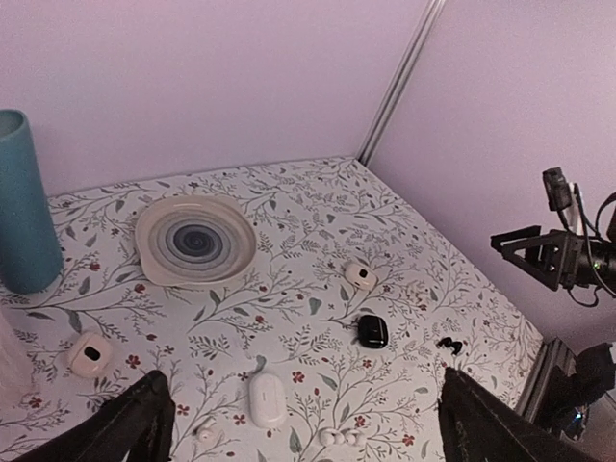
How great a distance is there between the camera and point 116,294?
0.369 m

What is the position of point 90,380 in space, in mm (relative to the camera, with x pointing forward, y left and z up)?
(277, 231, -166)

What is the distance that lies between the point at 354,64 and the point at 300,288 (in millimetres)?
512

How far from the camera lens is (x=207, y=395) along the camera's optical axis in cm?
32.0

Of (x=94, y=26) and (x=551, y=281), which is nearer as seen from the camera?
(x=551, y=281)

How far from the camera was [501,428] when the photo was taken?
0.197 feet

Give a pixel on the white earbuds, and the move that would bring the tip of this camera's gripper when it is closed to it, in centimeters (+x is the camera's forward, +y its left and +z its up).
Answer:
(337,436), offset (23.0, -3.7, -18.9)

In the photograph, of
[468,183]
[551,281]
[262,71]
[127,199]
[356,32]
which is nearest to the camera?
[551,281]

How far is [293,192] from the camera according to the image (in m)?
0.676

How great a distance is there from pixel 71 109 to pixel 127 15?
0.157 metres

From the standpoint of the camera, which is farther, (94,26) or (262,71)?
(262,71)

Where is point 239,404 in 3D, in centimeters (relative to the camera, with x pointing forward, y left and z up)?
(32.4, 7.3, -19.8)

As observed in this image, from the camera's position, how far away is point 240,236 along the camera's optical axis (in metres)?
0.515

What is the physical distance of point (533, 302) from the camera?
2.152ft

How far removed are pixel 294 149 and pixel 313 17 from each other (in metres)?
0.312

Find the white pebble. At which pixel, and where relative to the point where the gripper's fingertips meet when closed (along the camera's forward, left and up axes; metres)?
[267, 397], offset (0.227, 0.041, -0.131)

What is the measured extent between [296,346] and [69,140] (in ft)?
1.492

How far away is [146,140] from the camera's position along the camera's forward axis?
1.646 feet

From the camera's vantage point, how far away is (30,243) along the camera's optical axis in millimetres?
276
